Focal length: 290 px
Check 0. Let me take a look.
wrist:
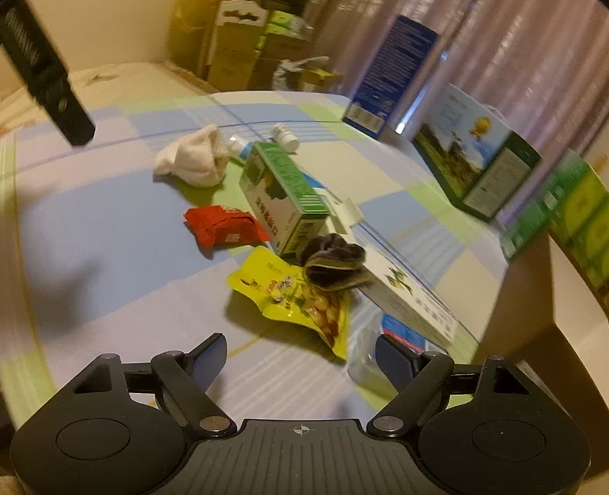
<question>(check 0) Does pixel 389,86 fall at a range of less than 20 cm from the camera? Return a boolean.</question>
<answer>False</answer>
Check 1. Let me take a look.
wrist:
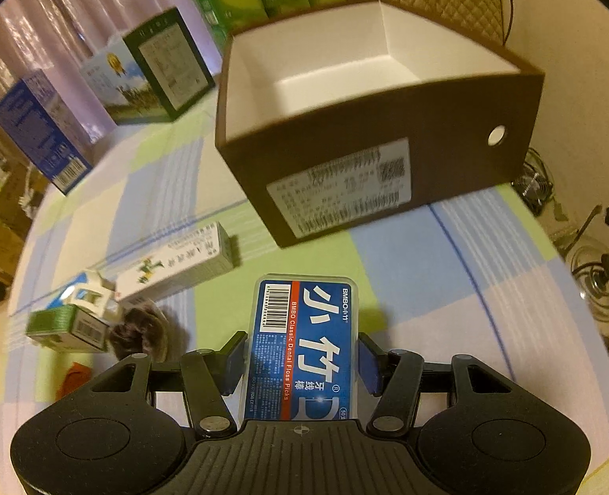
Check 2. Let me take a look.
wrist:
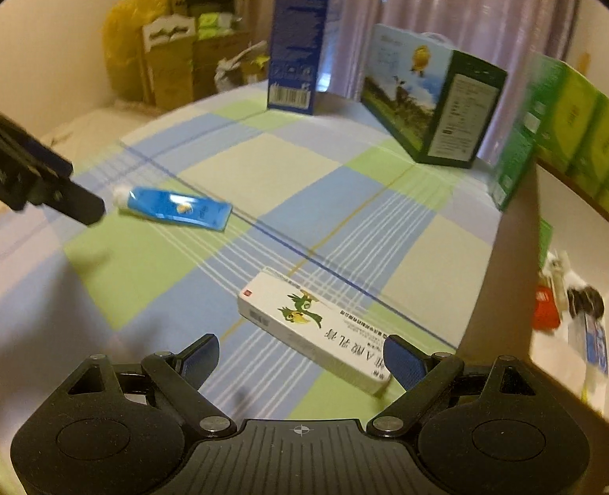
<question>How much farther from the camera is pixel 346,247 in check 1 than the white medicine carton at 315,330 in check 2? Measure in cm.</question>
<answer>4.4 cm.</answer>
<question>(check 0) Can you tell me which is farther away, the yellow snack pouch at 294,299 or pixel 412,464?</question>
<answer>The yellow snack pouch at 294,299.</answer>
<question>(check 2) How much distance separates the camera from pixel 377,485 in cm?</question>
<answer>Around 3.8 cm.</answer>
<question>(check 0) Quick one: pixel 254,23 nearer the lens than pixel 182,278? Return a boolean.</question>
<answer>False</answer>
